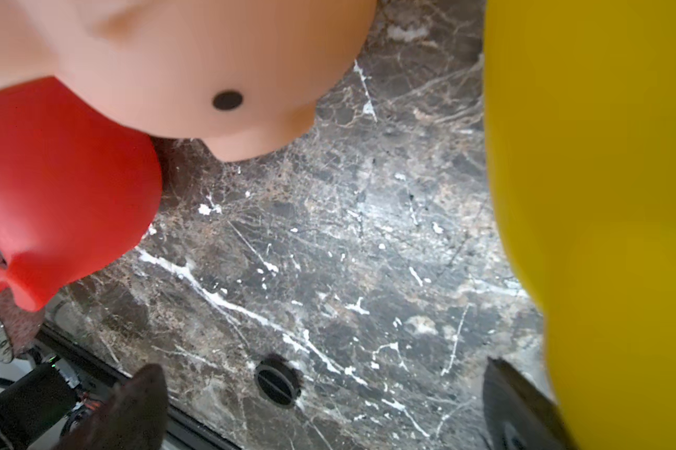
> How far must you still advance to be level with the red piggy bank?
7.2 cm
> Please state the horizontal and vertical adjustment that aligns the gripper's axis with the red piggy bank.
left by 12.5 cm, up by 2.2 cm
